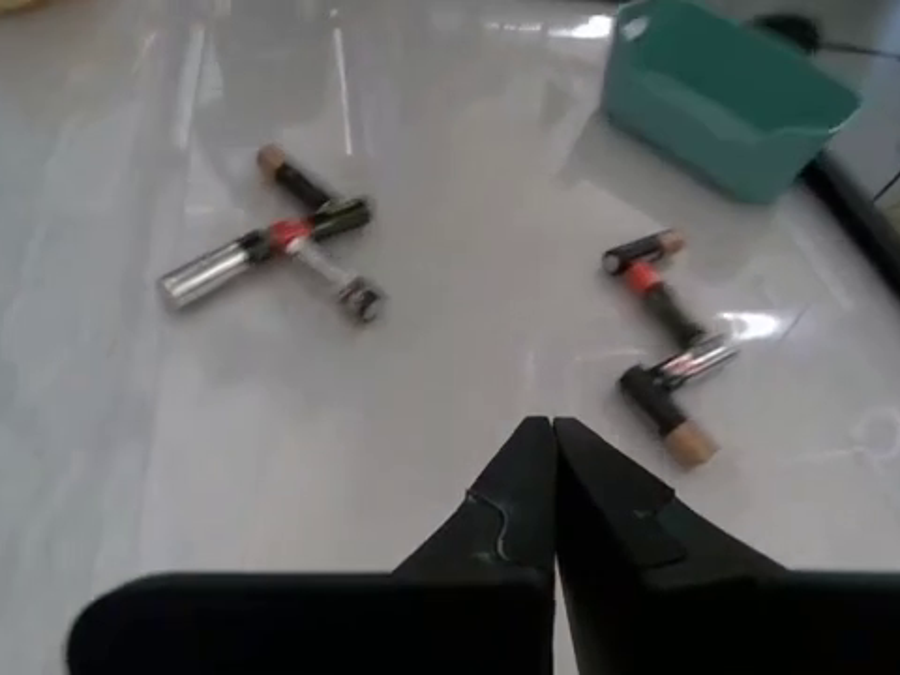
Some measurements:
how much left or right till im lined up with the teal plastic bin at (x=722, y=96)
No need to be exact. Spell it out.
One hundred fifty-eight millimetres right
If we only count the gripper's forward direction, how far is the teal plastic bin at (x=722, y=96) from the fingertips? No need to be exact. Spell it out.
Three hundred seventy-eight millimetres
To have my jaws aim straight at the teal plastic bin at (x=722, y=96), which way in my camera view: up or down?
Up
